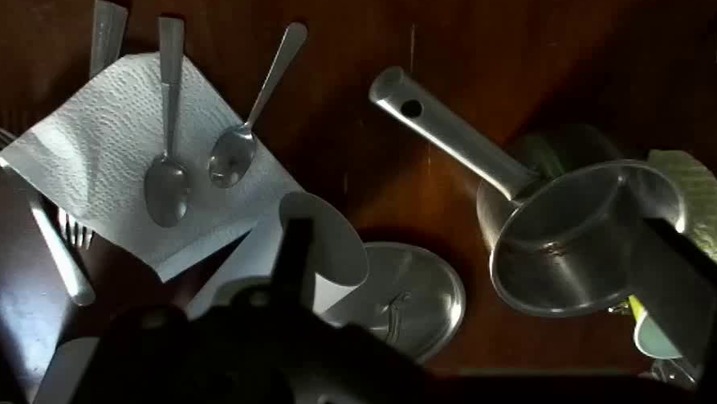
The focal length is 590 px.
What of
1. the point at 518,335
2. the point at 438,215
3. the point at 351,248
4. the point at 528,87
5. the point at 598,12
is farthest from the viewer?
the point at 518,335

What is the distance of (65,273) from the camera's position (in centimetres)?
48.9

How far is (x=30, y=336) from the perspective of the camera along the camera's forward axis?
0.530 meters

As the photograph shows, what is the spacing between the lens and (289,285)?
12.6 cm

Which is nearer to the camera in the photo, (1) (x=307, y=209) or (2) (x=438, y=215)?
(1) (x=307, y=209)

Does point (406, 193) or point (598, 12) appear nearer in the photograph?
point (598, 12)

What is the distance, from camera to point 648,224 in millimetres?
153

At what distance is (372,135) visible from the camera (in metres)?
0.449

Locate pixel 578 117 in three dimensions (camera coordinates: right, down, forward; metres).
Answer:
(0.176, -0.068, 0.467)

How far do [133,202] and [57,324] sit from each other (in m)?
0.163

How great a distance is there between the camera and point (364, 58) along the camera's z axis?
0.409m

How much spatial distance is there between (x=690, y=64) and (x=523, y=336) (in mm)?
323

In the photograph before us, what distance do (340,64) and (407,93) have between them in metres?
0.113

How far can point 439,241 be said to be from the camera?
0.529m

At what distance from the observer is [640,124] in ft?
1.578

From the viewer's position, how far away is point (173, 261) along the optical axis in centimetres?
49.1

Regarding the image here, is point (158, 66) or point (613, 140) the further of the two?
point (613, 140)

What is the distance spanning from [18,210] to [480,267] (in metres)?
0.390

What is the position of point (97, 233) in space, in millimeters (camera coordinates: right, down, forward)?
(-206, 24, 470)

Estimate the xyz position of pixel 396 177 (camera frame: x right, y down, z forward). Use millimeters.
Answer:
(31, -20, 477)

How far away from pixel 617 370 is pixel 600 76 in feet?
1.354

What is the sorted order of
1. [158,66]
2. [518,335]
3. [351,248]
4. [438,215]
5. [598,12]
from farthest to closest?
[518,335] > [438,215] > [351,248] > [598,12] > [158,66]

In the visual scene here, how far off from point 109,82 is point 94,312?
0.231 metres
